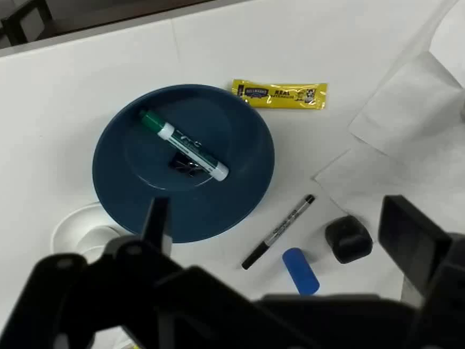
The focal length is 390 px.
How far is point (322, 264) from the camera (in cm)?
56.9
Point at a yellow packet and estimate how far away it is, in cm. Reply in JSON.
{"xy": [287, 96], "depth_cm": 42.2}
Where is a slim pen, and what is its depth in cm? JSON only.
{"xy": [279, 232], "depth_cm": 51.5}
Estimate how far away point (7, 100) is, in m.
0.379
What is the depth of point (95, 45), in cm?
36.9
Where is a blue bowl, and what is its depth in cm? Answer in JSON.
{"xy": [207, 205], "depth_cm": 43.9}
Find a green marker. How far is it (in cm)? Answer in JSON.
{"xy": [191, 148], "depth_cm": 41.6}
